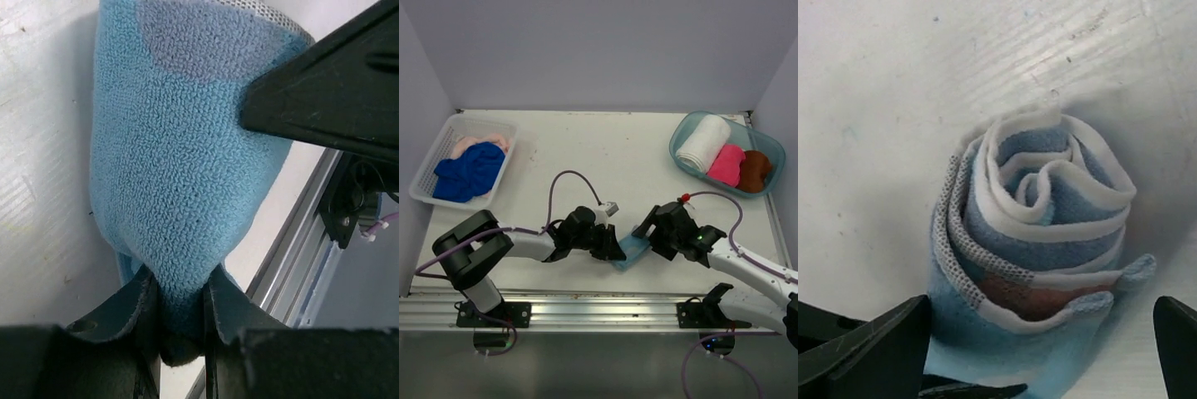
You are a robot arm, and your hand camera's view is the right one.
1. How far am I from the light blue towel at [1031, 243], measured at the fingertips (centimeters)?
2.6
